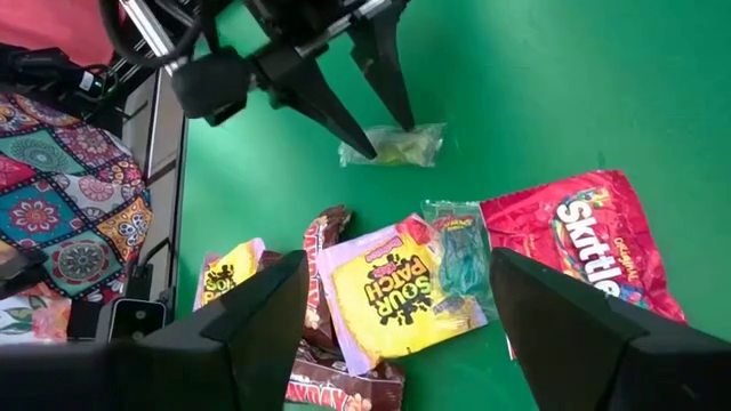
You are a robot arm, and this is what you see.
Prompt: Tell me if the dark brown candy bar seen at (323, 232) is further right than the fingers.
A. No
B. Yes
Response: A. No

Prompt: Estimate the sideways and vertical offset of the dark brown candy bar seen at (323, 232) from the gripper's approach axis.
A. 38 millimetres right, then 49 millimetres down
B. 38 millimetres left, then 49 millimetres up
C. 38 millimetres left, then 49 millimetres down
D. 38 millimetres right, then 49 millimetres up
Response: C. 38 millimetres left, then 49 millimetres down

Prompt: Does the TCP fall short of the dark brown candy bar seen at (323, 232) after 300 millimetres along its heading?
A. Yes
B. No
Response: B. No

